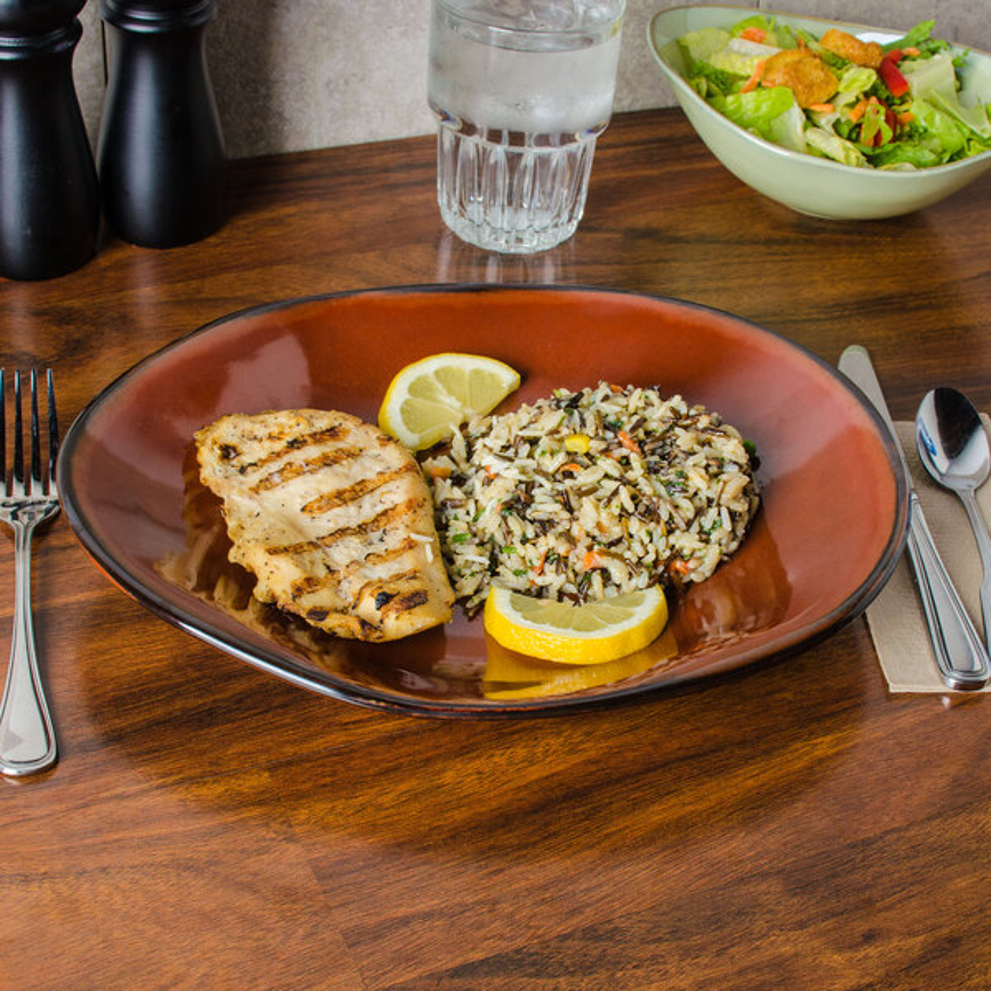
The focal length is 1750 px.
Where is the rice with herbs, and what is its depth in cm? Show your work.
Location: (592, 496)
Edges: (436, 512), (753, 479)
Size in the image = √((753 − 436)² + (512 − 479)²) = 319 px
True size ≈ 13.1 cm
Depth = focal length × true size / size in the image = 1750 × 13.1 / 319 = 71.9 cm
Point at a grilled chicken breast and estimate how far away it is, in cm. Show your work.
Location: (329, 519)
Edges: (220, 420), (445, 621)
Size in the image = √((445 − 220)² + (621 − 420)²) = 302 px
True size ≈ 12.0 cm
Depth = focal length × true size / size in the image = 1750 × 12.0 / 302 = 69.5 cm
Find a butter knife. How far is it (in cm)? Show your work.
Location: (925, 559)
Edges: (856, 344), (972, 687)
Size in the image = √((972 − 856)² + (687 − 344)²) = 362 px
True size ≈ 14.4 cm
Depth = focal length × true size / size in the image = 1750 × 14.4 / 362 = 69.6 cm
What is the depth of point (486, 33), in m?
0.828
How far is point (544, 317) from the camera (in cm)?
79.2
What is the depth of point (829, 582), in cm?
67.5
